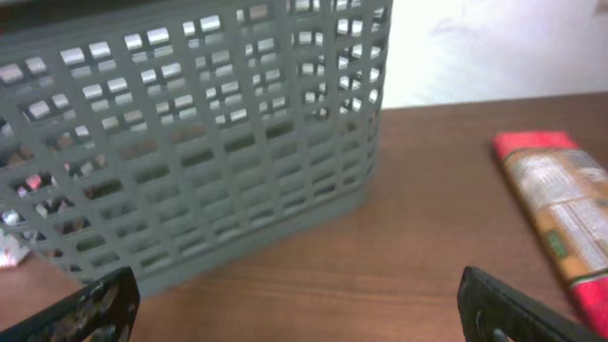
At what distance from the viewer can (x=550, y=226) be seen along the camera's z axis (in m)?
0.290

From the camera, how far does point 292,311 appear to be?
28.4cm

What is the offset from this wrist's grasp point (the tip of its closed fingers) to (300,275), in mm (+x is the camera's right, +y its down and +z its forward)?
(0, 72, 220)

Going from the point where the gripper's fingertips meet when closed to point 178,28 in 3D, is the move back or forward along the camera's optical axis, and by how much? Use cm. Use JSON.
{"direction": "forward", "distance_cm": 9.5}

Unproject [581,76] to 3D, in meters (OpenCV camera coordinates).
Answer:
(0.477, -0.159, 0.520)

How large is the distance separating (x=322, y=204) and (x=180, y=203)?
157 millimetres

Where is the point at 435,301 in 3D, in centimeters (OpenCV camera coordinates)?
(11.8, 11.5, 26.9)

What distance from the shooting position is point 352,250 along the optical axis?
13.03 inches

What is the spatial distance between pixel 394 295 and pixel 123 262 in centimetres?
24.8

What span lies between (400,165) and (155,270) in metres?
0.335

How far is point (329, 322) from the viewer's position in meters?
0.269

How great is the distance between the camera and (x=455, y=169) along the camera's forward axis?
16.33 inches

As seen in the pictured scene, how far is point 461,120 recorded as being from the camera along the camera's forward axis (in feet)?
1.712

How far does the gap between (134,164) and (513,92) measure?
61.8 cm

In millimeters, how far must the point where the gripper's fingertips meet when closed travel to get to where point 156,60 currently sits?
172

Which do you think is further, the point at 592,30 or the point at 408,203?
the point at 592,30

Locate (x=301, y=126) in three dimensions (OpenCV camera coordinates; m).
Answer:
(0.000, -0.038, 0.272)

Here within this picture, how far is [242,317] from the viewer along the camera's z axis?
0.286 meters

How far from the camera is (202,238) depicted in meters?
0.305

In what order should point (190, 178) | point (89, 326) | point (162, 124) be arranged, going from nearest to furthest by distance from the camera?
point (89, 326) < point (162, 124) < point (190, 178)

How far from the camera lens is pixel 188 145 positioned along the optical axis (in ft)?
0.782

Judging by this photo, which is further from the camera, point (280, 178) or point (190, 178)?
point (280, 178)

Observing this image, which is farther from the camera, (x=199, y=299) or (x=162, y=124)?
(x=199, y=299)

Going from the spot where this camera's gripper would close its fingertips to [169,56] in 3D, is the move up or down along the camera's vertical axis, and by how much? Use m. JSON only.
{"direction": "up", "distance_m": 0.108}

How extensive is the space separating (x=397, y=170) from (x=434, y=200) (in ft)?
0.252

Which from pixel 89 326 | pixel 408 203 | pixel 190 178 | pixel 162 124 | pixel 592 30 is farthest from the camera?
pixel 592 30

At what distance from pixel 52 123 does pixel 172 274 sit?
0.612ft
